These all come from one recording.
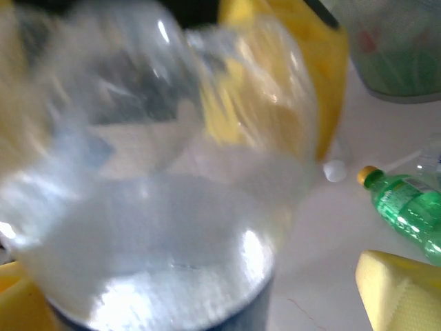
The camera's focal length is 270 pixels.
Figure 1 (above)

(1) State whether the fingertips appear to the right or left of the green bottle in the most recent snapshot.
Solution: Left
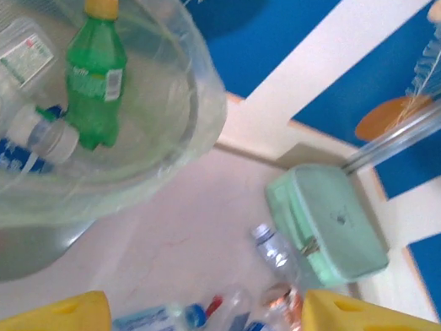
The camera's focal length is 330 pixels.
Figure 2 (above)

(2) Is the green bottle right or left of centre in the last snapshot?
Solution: Left
